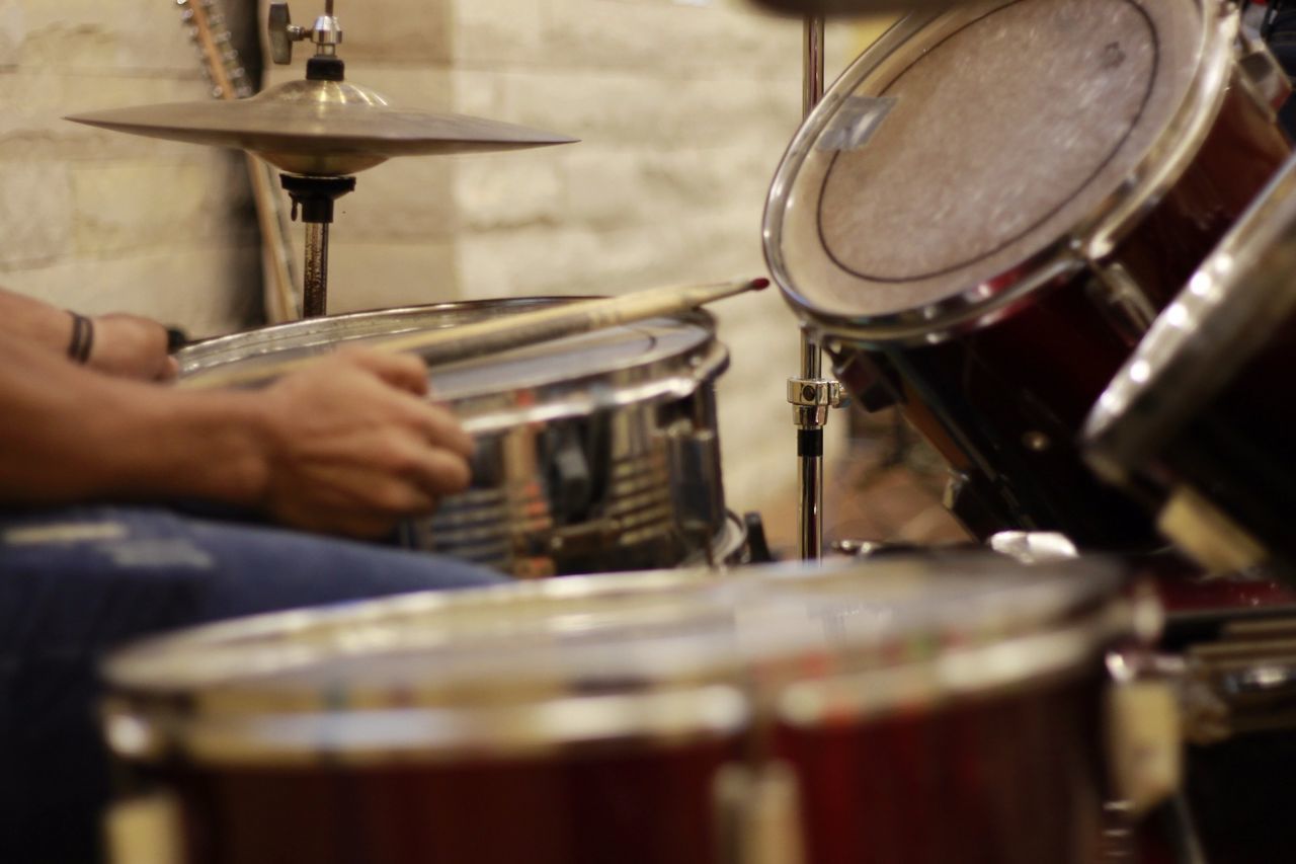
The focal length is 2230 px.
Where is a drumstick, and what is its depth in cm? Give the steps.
Position in the image: (508, 331)
Opposite edges: (176, 383), (767, 285)
Size in pixels = sqrt((767 - 176)**2 + (383 - 285)**2) = 599 px
True size ~ 33.8 cm
Distance from the camera = focal length * true size / size in pixels = 2230 * 33.8 / 599 = 125.8 cm
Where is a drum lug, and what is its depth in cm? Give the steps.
Position in the image: (1142, 733)
Opposite edges: (1135, 655), (1148, 809)
Size in pixels = sqrt((1148 - 1135)**2 + (809 - 655)**2) = 155 px
True size ~ 6.5 cm
Distance from the camera = focal length * true size / size in pixels = 2230 * 6.5 / 155 = 93.5 cm
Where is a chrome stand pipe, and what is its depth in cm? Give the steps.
Position in the image: (811, 356)
Opposite edges: (808, 558), (815, 17)
Size in pixels = sqrt((815 - 808)**2 + (558 - 17)**2) = 541 px
True size ~ 43.3 cm
Distance from the camera = focal length * true size / size in pixels = 2230 * 43.3 / 541 = 178.5 cm
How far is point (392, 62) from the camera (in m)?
2.174
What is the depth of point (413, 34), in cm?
217.1
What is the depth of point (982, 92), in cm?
147.3
